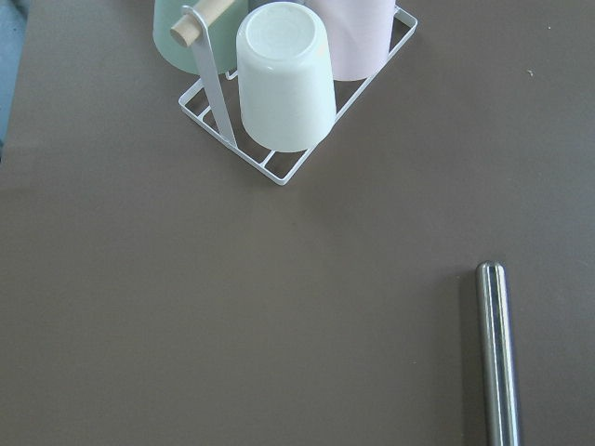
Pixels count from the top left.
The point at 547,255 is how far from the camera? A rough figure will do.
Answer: Roughly 40 cm
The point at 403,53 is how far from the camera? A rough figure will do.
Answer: Roughly 45 cm
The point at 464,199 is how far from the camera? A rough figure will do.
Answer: Roughly 42 cm
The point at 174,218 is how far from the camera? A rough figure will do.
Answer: Roughly 40 cm
